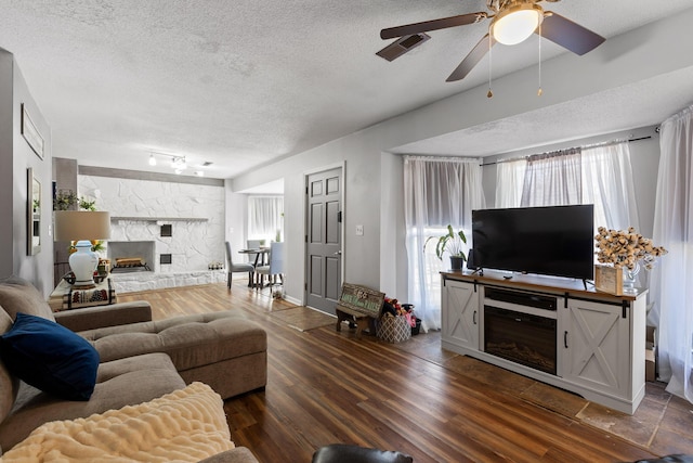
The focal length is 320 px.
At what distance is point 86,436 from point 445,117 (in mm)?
3321

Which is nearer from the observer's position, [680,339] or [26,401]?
[26,401]

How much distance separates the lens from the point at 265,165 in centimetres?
634

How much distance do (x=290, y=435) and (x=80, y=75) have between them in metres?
3.20

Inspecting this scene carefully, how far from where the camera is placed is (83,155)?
5496 mm

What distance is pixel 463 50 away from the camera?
89.3 inches

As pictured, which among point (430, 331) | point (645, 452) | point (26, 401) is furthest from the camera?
point (430, 331)

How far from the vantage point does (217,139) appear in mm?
4535

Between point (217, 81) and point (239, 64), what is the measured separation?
0.41 metres

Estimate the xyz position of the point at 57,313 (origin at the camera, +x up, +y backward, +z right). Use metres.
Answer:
(-0.64, -2.49, -2.25)

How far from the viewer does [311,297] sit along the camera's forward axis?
5098 mm

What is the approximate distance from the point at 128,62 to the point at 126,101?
0.91 m

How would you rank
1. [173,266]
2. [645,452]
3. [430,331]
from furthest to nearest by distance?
[173,266]
[430,331]
[645,452]

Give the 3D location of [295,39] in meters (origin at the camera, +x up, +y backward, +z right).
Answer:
(1.28, -2.14, -0.34)

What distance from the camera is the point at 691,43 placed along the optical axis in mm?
1834

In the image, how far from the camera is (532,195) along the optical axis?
12.1 feet

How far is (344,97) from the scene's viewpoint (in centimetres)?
308

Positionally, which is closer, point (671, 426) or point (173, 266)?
point (671, 426)

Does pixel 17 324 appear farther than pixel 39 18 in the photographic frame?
No

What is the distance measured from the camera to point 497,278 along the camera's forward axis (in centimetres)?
301

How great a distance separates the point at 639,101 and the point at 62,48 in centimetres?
413

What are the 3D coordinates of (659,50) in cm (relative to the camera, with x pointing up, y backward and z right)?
(110, -195, 190)

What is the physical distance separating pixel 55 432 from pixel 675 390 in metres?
3.82
